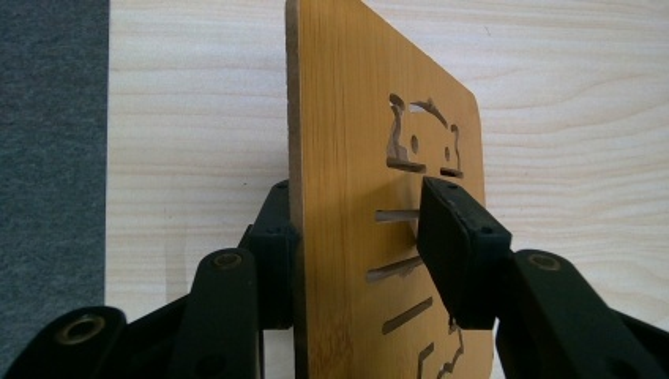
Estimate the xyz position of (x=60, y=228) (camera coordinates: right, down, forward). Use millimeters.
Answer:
(-568, 79, 703)

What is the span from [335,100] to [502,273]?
0.055 m

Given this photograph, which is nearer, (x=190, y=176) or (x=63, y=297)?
(x=190, y=176)

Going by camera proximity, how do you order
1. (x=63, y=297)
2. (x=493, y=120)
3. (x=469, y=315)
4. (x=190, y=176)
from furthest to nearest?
(x=63, y=297) > (x=493, y=120) > (x=190, y=176) > (x=469, y=315)

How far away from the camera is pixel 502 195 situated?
18.5 cm

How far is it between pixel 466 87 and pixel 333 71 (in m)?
0.120

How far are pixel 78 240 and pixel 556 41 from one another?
85.9 cm

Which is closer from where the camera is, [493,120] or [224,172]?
[224,172]

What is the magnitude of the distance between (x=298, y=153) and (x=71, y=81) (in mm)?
876

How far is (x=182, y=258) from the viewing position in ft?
0.526

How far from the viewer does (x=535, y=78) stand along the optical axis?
0.192m

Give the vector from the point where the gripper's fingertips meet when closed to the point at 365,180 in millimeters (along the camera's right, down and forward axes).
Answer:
(-2, -10, -25)

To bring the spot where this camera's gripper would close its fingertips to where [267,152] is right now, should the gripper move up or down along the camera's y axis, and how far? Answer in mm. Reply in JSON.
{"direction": "up", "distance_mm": 26}

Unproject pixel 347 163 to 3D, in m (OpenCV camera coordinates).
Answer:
(0.003, -0.006, 0.084)

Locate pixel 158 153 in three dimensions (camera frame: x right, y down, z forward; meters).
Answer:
(-0.084, -0.017, 0.162)

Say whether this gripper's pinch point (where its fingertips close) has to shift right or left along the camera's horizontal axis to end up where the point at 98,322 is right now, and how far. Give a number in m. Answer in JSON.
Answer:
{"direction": "left", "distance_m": 0.050}

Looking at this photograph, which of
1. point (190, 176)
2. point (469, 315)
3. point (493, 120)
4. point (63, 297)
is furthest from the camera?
point (63, 297)

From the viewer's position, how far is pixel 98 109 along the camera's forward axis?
723 mm

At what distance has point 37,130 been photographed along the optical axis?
0.705 metres

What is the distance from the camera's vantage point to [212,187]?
164 mm

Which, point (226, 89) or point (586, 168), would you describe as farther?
point (586, 168)

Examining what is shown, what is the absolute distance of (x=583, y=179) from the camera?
0.632 feet

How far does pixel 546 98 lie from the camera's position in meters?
0.192

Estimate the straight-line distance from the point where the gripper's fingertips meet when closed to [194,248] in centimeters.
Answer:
9.2

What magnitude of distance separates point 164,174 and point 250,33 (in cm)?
8.1

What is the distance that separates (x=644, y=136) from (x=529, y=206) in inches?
3.40

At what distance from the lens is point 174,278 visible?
0.159m
